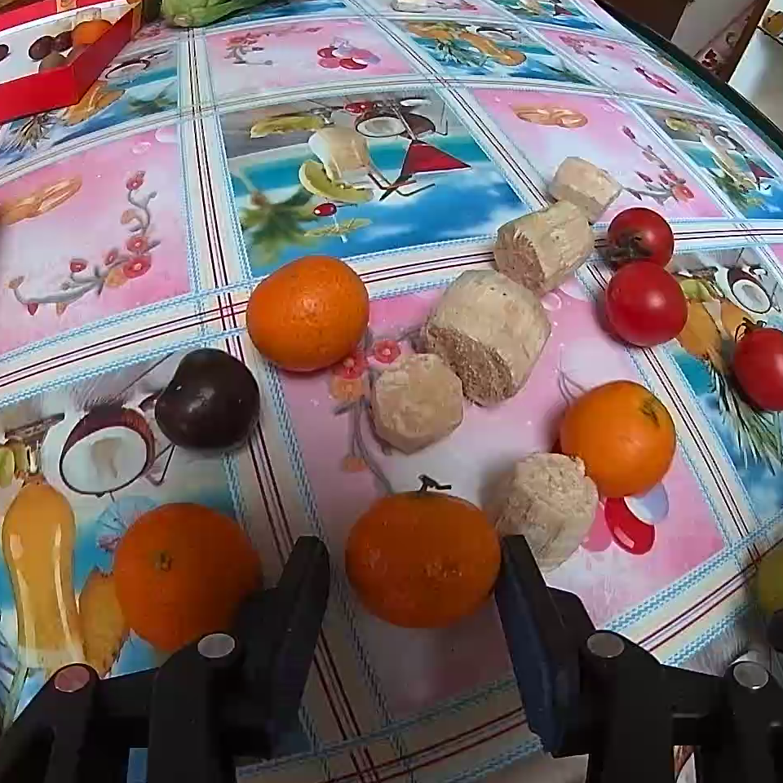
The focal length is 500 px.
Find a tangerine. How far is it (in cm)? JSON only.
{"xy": [421, 559], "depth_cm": 9.9}
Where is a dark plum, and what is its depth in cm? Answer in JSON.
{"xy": [207, 398], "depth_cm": 12.1}
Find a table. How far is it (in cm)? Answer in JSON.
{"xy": [287, 89], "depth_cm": 23.4}
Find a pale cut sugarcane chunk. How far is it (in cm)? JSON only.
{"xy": [546, 509], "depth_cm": 12.1}
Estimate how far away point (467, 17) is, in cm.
33.9
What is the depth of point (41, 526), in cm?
11.8
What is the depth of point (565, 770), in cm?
10.6
